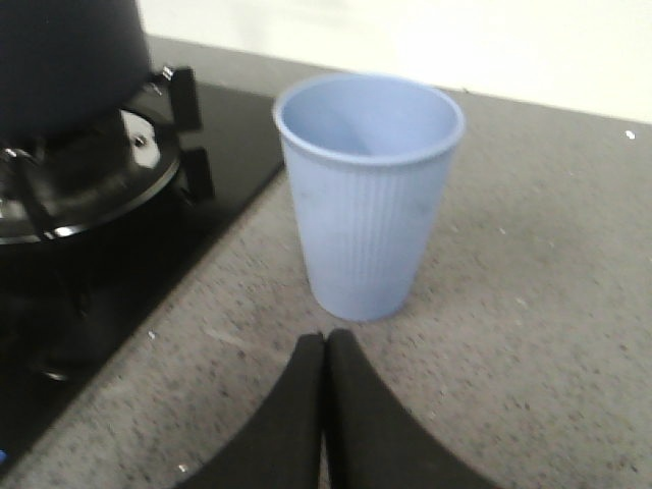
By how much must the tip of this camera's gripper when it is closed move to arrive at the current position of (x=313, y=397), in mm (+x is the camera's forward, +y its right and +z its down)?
(-33, -3, -4)

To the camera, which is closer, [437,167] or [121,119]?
[437,167]

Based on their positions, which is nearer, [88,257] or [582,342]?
[582,342]

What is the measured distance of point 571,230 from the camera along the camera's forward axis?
32.8 cm

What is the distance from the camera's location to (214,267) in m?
0.296

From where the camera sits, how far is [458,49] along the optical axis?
1.533 feet

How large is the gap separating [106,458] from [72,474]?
1.3 centimetres

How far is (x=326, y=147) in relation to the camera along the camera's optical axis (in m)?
0.259

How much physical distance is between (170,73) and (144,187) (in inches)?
3.30

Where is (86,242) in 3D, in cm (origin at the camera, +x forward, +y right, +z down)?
(30.4, -14.7, 0.5)

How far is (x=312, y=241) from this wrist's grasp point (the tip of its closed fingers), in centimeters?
12.3

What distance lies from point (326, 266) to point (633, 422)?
0.502 ft

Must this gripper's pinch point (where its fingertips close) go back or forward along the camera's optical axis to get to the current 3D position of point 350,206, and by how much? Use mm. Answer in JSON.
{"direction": "forward", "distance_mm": 89}

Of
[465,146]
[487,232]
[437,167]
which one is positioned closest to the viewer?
[437,167]

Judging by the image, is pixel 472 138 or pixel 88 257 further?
pixel 472 138

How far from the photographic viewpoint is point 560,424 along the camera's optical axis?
0.222 m

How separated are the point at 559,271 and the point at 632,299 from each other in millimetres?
39

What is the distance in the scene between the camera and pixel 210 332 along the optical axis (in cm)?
25.8

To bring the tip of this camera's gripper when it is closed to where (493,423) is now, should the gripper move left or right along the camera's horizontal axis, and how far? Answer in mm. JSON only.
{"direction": "right", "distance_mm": 71}

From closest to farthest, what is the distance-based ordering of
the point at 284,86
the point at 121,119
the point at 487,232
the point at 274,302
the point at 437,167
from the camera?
the point at 437,167
the point at 274,302
the point at 487,232
the point at 121,119
the point at 284,86

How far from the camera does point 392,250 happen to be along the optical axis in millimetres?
224

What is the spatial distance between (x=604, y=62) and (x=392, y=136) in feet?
0.911

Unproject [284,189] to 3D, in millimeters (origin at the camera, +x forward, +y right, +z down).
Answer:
(360, -33, -32)

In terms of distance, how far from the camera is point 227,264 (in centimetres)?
29.8

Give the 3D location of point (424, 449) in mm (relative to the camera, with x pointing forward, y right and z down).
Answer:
(69, 13, 30)

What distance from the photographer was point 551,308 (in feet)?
0.901
